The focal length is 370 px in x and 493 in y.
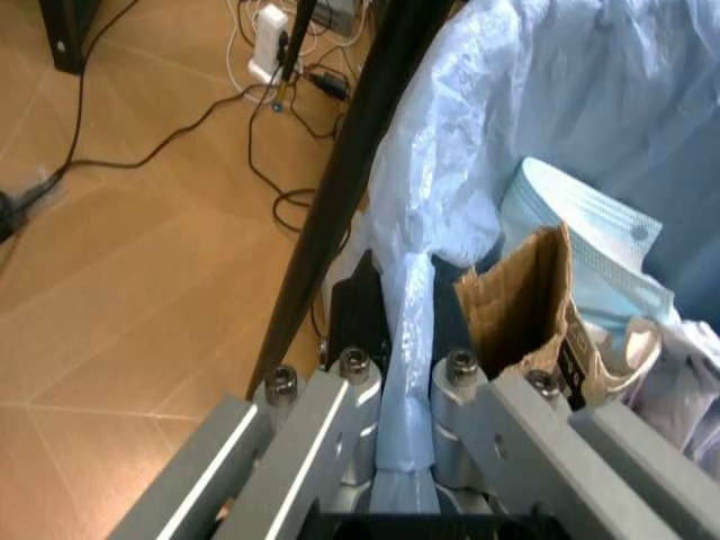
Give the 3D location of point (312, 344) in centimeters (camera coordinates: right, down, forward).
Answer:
(-10.2, 12.1, 82.7)

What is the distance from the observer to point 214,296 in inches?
31.68

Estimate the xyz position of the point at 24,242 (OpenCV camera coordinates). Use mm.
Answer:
(-661, -48, 714)

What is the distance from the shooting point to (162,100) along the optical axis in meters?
0.98

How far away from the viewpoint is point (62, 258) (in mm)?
726

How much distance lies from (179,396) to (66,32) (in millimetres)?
709

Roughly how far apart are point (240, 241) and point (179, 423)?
34.4cm

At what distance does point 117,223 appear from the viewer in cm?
79.5

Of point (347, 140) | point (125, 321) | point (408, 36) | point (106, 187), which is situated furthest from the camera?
point (106, 187)

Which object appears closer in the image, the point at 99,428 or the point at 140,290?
the point at 99,428

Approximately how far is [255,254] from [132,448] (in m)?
0.39

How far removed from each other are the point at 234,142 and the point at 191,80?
205 millimetres

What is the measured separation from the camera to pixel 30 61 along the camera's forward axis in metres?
0.89

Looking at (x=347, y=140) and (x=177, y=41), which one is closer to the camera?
(x=347, y=140)

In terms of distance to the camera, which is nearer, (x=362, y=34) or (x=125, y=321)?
(x=125, y=321)

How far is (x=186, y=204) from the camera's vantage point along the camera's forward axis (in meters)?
0.87

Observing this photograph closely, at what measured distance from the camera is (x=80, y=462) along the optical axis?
604 millimetres

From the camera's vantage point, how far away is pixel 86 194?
0.80 m

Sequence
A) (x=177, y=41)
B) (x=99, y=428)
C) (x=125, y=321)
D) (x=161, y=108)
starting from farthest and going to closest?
(x=177, y=41) > (x=161, y=108) > (x=125, y=321) > (x=99, y=428)

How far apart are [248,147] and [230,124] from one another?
7.7 centimetres

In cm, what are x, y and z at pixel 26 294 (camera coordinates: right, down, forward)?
(-62.4, 2.8, 67.8)

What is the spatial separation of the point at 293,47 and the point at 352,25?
1.865ft

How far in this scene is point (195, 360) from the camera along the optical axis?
732 millimetres
